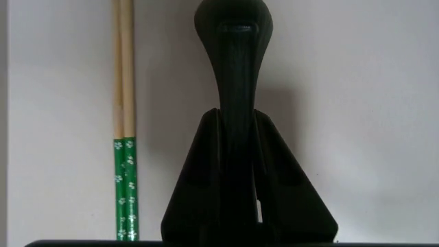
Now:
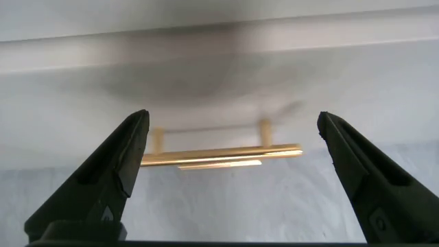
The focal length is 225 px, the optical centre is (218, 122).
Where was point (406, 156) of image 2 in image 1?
out of view
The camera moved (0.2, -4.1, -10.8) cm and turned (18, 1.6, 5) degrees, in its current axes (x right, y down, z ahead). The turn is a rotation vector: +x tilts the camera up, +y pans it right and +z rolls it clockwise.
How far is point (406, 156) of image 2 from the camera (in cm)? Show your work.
In image 1: out of view, so can't triangulate
Estimated depth ≈ 57.0 cm
